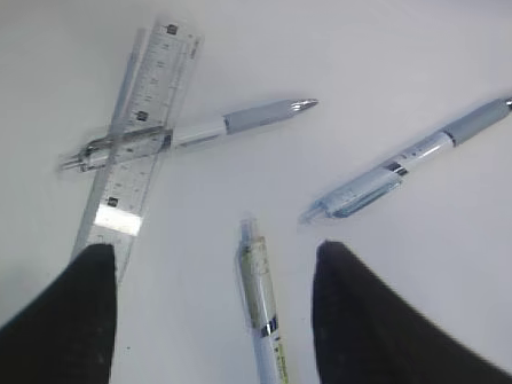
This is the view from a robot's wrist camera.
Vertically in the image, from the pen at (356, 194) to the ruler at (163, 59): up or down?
up

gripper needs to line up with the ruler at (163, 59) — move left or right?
left

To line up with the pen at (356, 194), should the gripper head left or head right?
right

